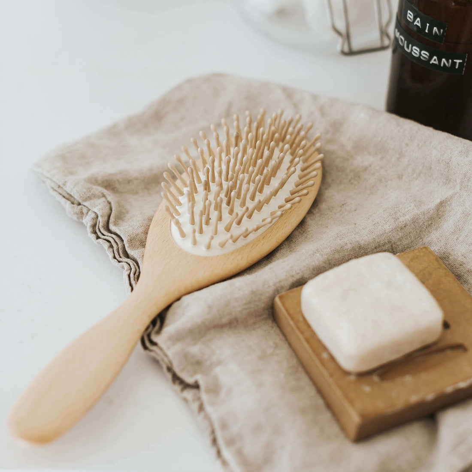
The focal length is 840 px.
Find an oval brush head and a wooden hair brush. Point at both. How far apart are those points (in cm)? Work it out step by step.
Oval brush head: at (240, 182), depth ≈ 44.3 cm
Wooden hair brush: at (186, 253), depth ≈ 43.6 cm
Difference across the image ≈ 4.7 cm
Depth difference = 44.3 − 43.6 = 0.7 cm
Total distance = √(difference across the image² + depth difference²) = √(4.7² + 0.7²) = 4.8 cm
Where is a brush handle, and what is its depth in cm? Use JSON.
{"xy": [83, 370], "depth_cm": 39.0}
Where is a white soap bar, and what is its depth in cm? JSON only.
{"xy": [370, 312], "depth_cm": 37.9}
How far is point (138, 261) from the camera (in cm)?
44.7
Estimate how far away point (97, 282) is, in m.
0.455
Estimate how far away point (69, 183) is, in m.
0.485
